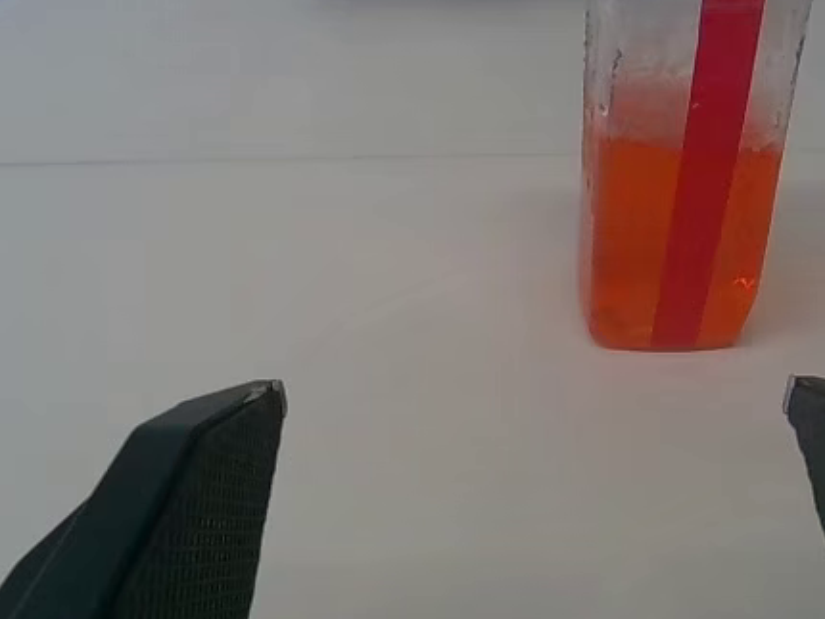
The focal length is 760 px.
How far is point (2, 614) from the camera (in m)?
0.06
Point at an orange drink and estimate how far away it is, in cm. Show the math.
Pixel: (628, 236)
Opposite edges: (584, 109), (789, 112)
Span in pixels = √((789 - 584)² + (112 - 109)²) = 205 px
Actual span ≈ 4.4 cm
Distance = focal length · actual span / span in pixels = 760 · 4.4 / 205 = 16.3 cm
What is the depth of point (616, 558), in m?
0.14
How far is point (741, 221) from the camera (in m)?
0.17
